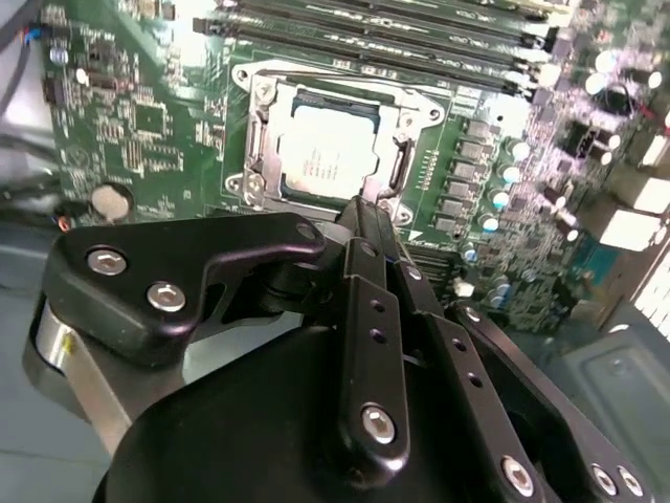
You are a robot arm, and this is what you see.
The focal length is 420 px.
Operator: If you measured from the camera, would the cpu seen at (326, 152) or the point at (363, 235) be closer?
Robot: The point at (363, 235).
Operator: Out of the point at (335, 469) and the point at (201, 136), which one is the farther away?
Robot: The point at (201, 136).
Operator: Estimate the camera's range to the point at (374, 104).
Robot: 19.6 centimeters.
